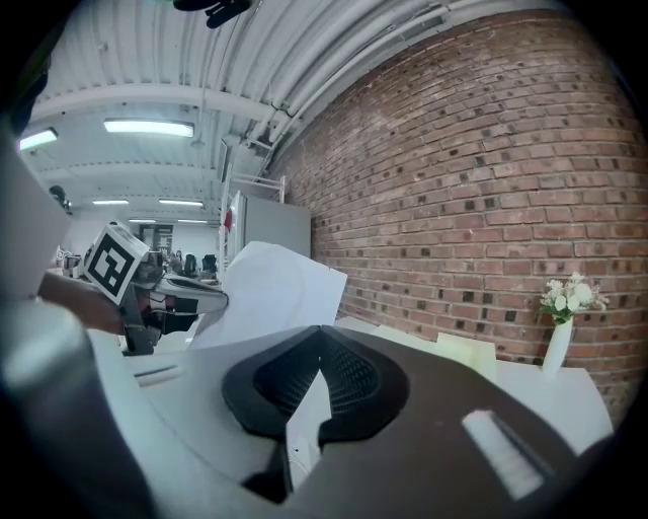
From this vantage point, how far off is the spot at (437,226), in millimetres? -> 555 millimetres
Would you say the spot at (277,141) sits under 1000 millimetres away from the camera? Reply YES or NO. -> NO
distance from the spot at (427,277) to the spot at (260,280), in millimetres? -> 662 millimetres
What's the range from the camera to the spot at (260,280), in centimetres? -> 23.6 centimetres
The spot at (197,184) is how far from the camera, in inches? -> 113.2 inches
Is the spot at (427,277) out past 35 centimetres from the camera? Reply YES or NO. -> YES
